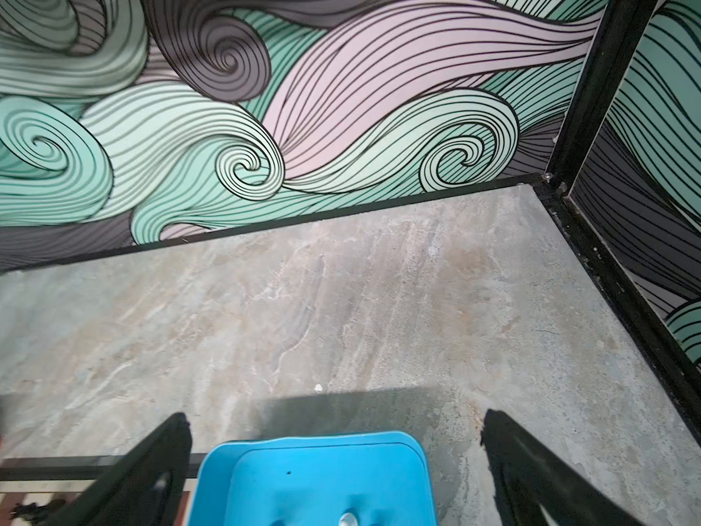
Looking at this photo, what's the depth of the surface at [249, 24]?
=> approximately 13.4 inches
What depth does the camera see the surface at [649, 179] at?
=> approximately 13.8 inches
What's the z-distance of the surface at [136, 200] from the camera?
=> approximately 19.6 inches
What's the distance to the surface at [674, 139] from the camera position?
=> approximately 12.5 inches
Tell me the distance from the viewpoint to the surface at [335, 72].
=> approximately 15.0 inches
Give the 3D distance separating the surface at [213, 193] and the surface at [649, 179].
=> approximately 23.3 inches
